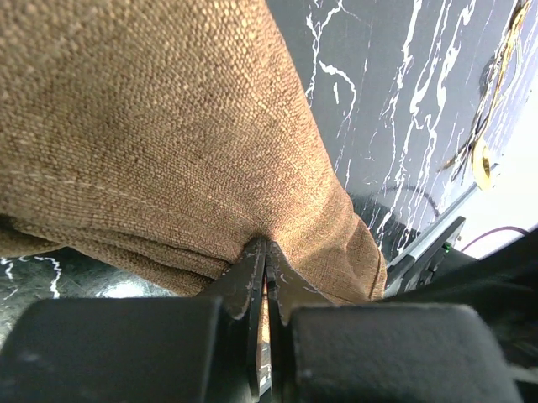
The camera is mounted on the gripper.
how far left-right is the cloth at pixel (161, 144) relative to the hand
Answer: 2.9 cm to the left
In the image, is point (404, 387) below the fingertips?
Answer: yes
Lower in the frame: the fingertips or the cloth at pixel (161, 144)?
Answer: the fingertips
